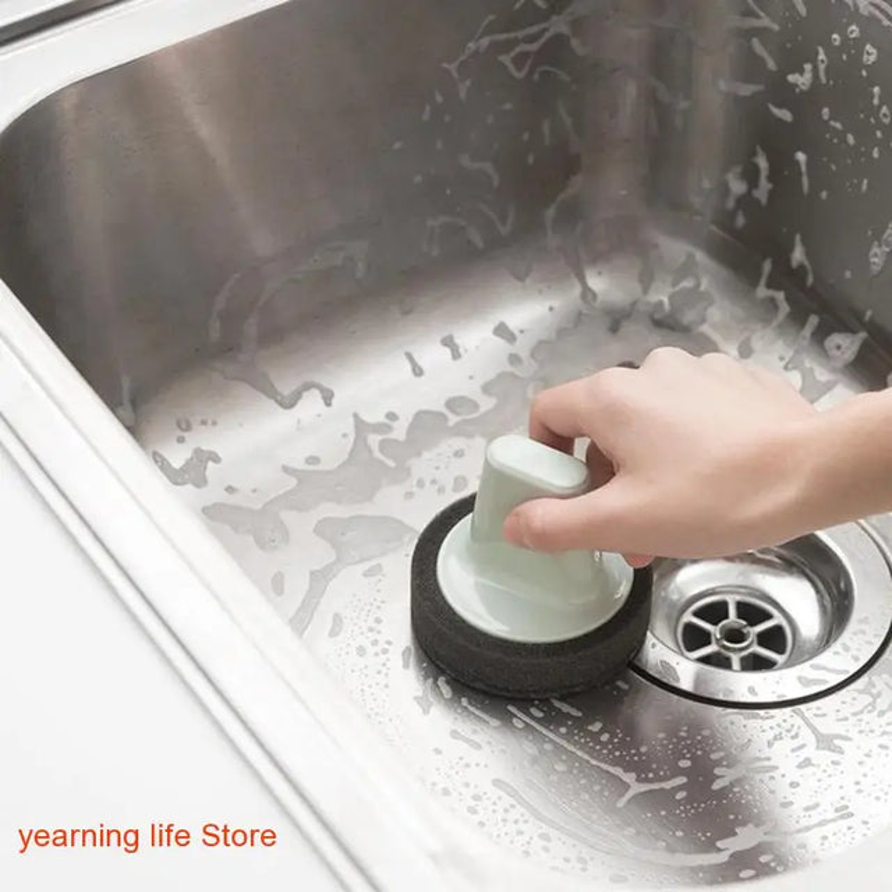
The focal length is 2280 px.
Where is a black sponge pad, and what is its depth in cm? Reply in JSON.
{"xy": [517, 655], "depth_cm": 91.1}
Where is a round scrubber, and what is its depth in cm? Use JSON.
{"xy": [523, 588], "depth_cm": 91.2}
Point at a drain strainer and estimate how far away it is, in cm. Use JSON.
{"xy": [735, 632], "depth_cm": 99.4}
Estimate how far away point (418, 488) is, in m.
1.038
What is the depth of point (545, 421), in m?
0.881
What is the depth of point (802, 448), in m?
0.780
